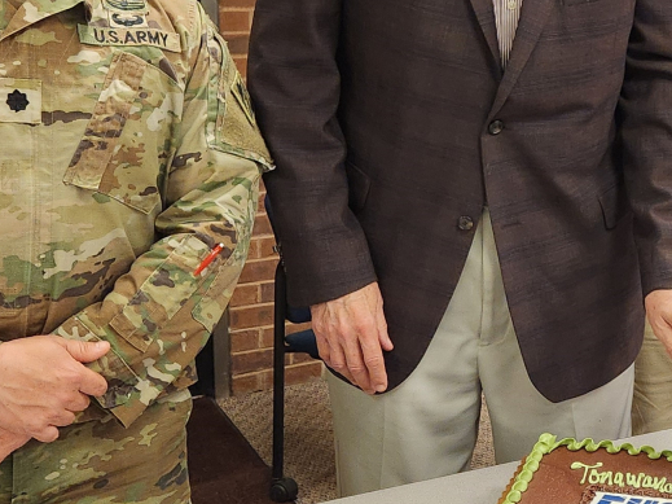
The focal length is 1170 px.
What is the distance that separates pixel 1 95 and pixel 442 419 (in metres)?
0.74

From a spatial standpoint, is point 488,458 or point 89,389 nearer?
point 89,389

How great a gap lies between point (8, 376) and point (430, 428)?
596mm

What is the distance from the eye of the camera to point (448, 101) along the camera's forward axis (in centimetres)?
156

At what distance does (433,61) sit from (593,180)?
29 cm

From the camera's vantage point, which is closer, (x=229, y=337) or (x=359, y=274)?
(x=359, y=274)

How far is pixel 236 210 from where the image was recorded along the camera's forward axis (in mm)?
1528

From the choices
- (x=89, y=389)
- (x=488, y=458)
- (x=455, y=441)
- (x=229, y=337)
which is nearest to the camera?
(x=89, y=389)

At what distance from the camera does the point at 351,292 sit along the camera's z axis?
1597mm

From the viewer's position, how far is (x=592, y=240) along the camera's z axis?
64.8 inches

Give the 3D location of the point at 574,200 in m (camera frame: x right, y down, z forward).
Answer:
(0.33, -0.07, 1.61)

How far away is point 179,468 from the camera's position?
1.62m

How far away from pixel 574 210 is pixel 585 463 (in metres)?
0.41

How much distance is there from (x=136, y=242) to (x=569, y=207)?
1.91 ft

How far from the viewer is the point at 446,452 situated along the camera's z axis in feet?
5.70

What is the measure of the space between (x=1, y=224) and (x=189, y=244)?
0.22 meters

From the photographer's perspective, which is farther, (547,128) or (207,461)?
(207,461)

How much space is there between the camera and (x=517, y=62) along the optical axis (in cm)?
153

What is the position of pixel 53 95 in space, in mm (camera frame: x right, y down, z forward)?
(-334, -191, 1457)

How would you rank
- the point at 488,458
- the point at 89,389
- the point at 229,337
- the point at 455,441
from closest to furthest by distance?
the point at 89,389
the point at 455,441
the point at 488,458
the point at 229,337

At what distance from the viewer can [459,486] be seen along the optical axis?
139cm

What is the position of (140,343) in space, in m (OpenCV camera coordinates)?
(-0.23, 0.11, 1.46)

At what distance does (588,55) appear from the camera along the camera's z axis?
1.56 m
